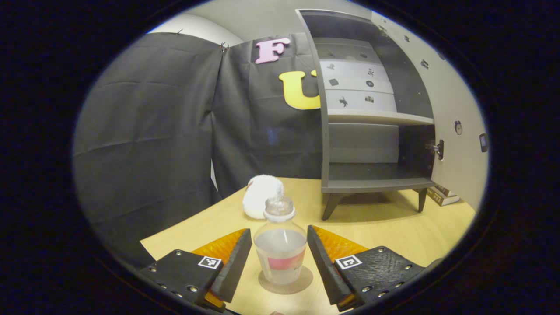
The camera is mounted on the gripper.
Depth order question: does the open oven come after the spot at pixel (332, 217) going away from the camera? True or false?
not in frame
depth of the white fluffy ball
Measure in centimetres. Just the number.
44.0
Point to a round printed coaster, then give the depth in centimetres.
no round printed coaster in this image
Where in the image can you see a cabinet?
(372, 131)
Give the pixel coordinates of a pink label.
(283, 262)
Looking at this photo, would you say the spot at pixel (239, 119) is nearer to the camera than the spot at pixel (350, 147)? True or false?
false
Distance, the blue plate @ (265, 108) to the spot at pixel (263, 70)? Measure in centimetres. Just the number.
no blue plate visible
